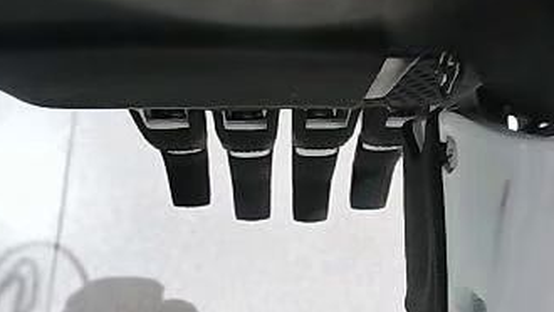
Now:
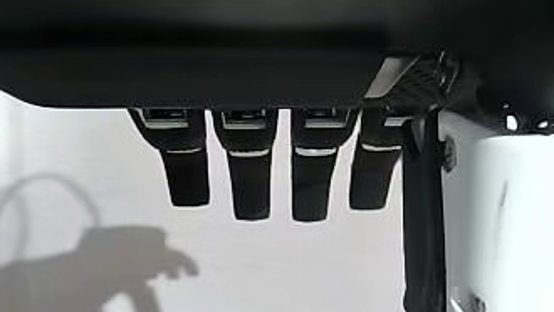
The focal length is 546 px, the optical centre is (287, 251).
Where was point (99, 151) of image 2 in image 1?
[155, 181]
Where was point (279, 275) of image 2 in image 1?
out of view
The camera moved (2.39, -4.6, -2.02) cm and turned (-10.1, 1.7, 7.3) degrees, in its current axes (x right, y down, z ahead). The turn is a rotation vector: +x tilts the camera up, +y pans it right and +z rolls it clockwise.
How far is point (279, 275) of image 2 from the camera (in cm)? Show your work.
Same point in image 1: out of view, so can't triangulate
Estimated depth ≈ 57.3 cm
